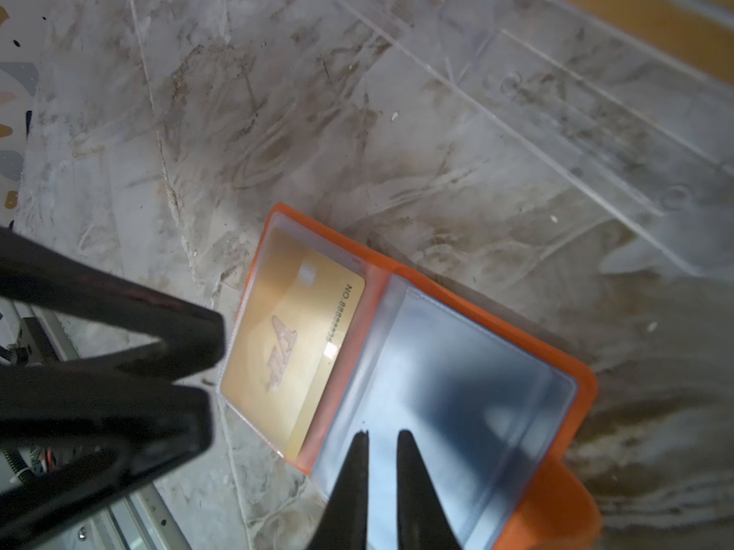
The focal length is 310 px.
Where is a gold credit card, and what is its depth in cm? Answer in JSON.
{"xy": [291, 342], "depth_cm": 13.8}
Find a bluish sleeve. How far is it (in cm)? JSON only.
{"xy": [463, 381], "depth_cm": 10.9}
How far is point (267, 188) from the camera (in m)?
0.172
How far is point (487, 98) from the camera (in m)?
0.115
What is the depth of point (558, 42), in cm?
10.4
